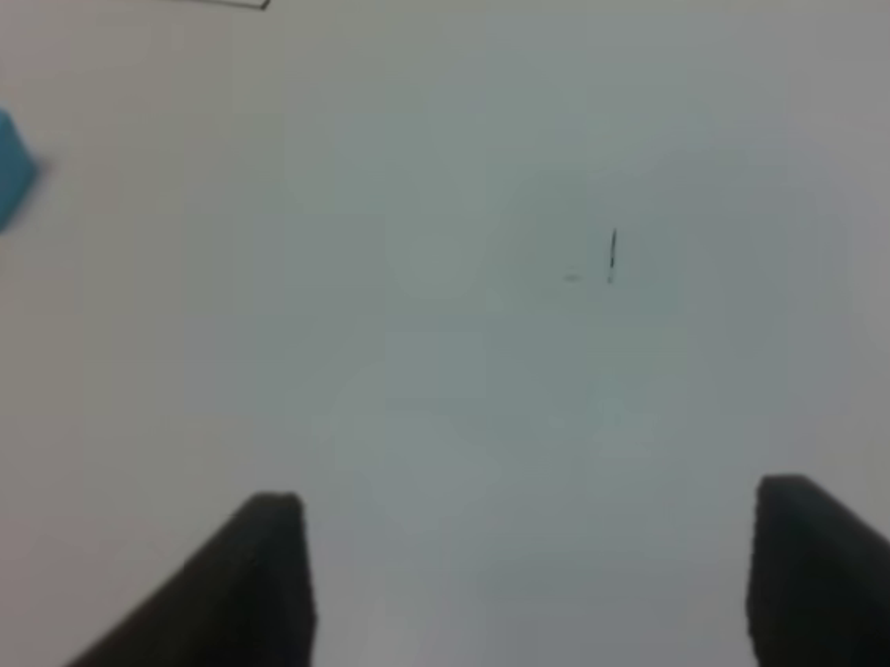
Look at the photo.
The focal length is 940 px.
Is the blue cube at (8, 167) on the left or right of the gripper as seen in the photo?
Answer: left
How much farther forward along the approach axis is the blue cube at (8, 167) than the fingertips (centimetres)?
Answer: approximately 33.2 centimetres
